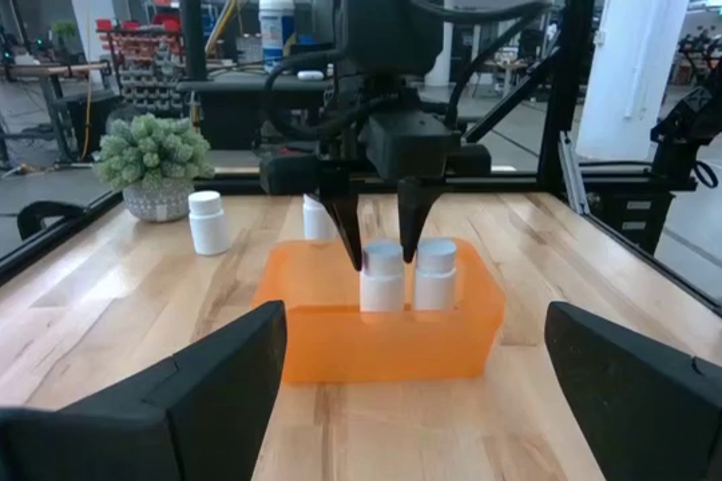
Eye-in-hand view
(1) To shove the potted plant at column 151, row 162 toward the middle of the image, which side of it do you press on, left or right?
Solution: Left.
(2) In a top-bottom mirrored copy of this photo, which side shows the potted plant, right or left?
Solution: Left.
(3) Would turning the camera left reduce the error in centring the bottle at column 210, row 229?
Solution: Yes.
